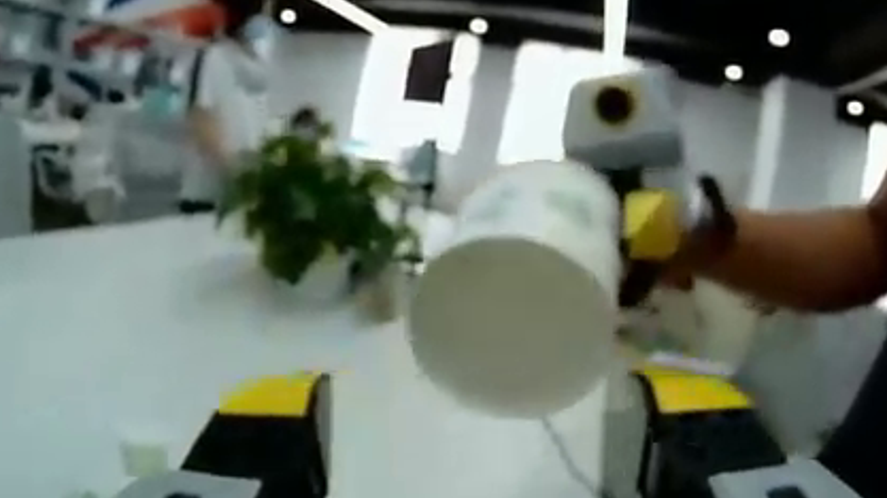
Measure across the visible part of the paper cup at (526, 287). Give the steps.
Real size: about 4.7 cm
Edge pixels: (420, 280), (615, 294)
Size in the image = sqrt((615 - 420)^2 + (294 - 280)^2) = 196 px
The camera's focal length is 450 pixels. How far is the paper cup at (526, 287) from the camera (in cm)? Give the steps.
Distance from the camera = focal length * real size / size in the image = 450 * 4.7 / 196 = 10.8 cm
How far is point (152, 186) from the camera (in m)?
2.059
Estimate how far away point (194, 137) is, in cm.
134.0
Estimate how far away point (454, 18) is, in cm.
553.3
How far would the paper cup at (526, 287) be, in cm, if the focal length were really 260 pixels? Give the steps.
Distance from the camera = focal length * real size / size in the image = 260 * 4.7 / 196 = 6.2 cm
